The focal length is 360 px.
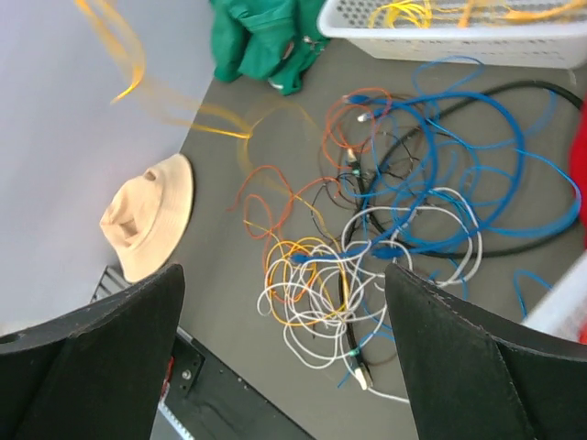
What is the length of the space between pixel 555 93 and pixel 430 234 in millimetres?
203

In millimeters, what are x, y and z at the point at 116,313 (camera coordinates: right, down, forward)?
(-45, 23, 91)

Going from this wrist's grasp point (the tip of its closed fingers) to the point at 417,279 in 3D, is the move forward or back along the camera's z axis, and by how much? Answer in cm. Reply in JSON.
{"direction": "back", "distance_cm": 2.8}

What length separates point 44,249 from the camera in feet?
2.380

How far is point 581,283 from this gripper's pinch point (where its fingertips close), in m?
0.232

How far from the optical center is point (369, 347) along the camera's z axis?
0.426 meters

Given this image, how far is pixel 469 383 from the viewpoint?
0.080m

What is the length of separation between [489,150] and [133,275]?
2.201 ft

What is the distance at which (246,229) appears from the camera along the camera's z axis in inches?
23.90

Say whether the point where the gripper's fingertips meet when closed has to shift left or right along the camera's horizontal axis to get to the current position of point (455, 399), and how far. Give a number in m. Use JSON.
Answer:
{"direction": "right", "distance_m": 0.043}

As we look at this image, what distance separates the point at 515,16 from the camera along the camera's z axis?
1.420 feet

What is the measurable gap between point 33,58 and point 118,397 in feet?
2.503

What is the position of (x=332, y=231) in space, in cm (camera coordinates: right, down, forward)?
(5.5, 1.2, 50.7)

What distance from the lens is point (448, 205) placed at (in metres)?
0.421

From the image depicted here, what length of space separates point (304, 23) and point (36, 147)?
54.4 cm

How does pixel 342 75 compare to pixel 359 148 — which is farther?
pixel 342 75

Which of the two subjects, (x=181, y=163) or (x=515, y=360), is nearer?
(x=515, y=360)

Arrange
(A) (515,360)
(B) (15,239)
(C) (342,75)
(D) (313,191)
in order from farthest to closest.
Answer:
1. (B) (15,239)
2. (C) (342,75)
3. (D) (313,191)
4. (A) (515,360)

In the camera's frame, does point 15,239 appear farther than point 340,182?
Yes

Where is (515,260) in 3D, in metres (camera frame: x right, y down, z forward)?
(0.228, 0.039, 0.366)

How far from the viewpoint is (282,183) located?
23.23 inches

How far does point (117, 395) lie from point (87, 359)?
0.020 m

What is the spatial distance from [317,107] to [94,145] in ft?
1.568

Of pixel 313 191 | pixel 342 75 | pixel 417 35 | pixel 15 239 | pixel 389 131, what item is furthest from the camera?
pixel 15 239

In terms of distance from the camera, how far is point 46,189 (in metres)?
0.700

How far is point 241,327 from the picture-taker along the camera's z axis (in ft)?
1.802

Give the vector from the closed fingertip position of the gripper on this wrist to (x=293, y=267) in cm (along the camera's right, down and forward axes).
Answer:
(0.3, 4.4, 37.6)
